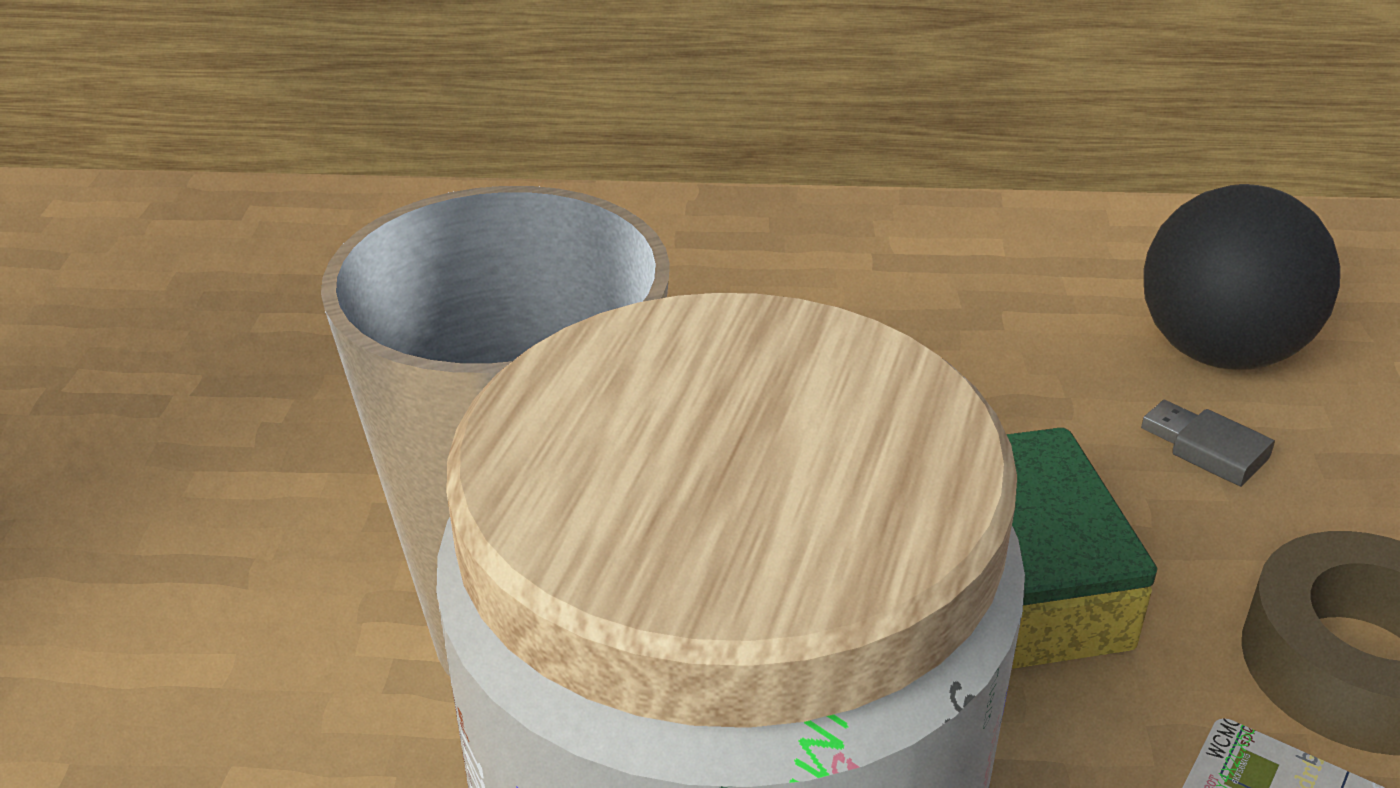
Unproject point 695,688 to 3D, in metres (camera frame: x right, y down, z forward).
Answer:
(-0.001, 0.035, 0.169)

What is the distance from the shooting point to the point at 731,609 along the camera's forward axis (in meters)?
0.17

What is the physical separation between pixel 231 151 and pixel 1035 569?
0.58m

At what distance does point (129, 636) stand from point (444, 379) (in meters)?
0.15

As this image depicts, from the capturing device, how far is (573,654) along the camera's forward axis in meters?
0.17

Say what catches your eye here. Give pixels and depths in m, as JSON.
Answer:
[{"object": "ball", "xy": [1241, 277], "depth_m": 0.414}, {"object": "jar", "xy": [730, 556], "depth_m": 0.178}]

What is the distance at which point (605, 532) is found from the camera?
7.13 inches

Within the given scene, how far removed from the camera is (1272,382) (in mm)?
445

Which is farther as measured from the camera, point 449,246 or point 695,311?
point 449,246

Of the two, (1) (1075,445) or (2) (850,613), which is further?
(1) (1075,445)

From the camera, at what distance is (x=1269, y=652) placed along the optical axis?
341 millimetres

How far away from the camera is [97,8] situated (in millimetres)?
730

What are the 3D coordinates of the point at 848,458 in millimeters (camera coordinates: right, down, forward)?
(20, 9, 193)

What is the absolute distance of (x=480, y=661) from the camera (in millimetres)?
188

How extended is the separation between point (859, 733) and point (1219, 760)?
18.6 centimetres

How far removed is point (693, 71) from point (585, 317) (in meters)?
0.42

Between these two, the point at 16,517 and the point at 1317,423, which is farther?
the point at 1317,423

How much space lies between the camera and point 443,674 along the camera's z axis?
13.83 inches
